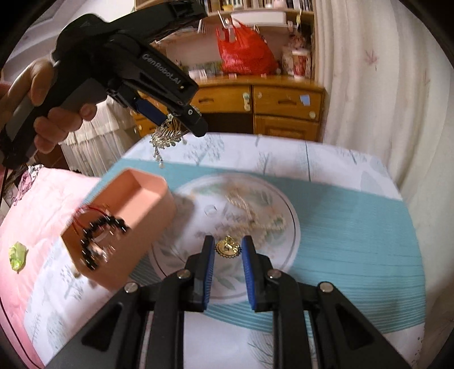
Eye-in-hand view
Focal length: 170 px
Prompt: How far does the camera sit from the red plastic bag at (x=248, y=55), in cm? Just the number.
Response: 69.1

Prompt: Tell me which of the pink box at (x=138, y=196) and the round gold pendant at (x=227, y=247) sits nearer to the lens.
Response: round gold pendant

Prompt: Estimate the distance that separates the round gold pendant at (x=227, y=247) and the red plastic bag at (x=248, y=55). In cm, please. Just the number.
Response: 96.4

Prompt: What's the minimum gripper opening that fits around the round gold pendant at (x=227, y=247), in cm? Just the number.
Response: 1.6

